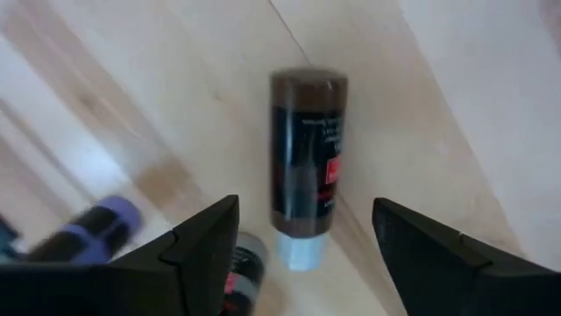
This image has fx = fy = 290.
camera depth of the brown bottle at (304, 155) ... 119 mm
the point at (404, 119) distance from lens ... 139 mm
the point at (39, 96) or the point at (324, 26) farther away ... the point at (39, 96)
